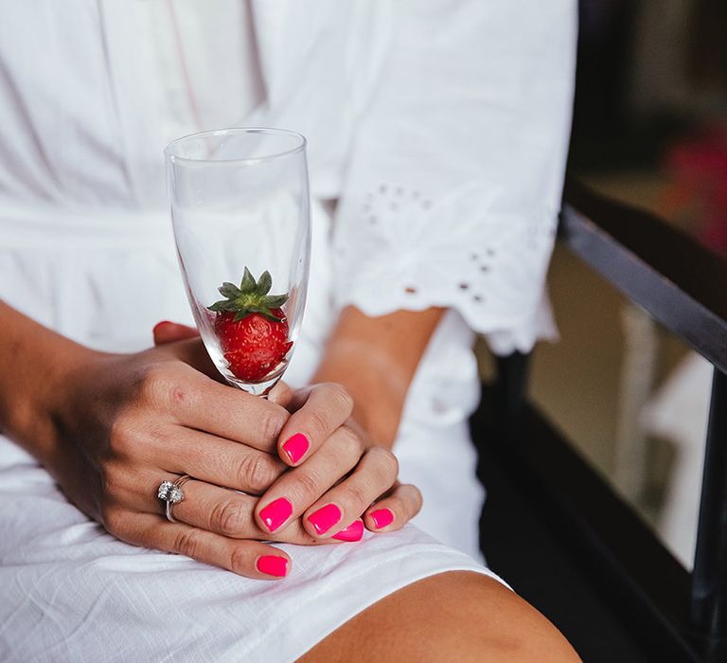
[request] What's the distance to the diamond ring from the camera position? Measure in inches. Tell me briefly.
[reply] The camera is 23.9 inches from the diamond ring.
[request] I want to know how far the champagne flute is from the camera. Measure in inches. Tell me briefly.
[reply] Depth: 22.7 inches.
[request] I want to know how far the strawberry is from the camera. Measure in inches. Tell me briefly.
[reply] Depth: 23.2 inches.
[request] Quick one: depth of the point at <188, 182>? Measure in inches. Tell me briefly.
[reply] Estimated at 22.3 inches.
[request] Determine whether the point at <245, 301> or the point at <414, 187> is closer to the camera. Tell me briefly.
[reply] The point at <245, 301>, it seems.
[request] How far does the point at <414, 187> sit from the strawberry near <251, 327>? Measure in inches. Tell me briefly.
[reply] Roughly 9.4 inches.
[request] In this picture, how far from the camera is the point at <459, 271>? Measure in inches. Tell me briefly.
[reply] 30.7 inches, roughly.
